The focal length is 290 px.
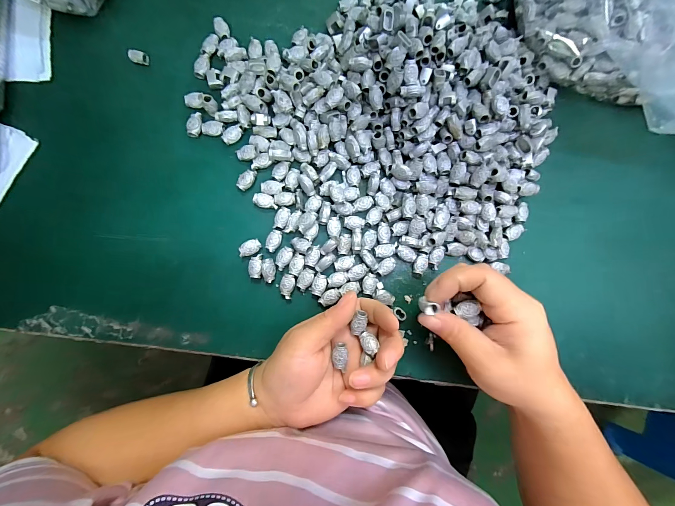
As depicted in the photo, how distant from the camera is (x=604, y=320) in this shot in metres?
0.286

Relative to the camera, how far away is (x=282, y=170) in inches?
10.35

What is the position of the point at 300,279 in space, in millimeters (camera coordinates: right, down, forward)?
(-32, 23, 257)

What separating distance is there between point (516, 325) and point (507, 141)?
169mm

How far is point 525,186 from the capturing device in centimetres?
26.8

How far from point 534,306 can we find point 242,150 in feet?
0.840

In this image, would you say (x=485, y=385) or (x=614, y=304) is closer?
(x=485, y=385)

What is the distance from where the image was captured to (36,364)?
3.252ft

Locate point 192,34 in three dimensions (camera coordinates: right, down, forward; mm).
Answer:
(-135, -205, 273)

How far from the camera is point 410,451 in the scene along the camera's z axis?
0.754 feet

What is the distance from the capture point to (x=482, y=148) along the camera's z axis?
25.0 cm

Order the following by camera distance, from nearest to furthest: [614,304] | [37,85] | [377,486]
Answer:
[377,486], [37,85], [614,304]

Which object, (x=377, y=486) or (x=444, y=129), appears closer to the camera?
(x=377, y=486)

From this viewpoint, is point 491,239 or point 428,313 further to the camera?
point 491,239

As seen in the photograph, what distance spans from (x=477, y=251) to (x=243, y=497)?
251 mm

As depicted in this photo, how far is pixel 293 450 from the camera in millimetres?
200

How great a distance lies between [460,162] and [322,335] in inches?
7.50

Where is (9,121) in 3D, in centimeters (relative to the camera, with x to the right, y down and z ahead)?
(-28.1, -11.3, 25.0)

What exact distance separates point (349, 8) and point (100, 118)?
250mm

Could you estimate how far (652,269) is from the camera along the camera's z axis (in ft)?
0.957

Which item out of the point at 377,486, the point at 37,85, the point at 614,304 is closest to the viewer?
the point at 377,486

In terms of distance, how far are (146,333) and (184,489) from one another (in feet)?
0.442

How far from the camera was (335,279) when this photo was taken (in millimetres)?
259
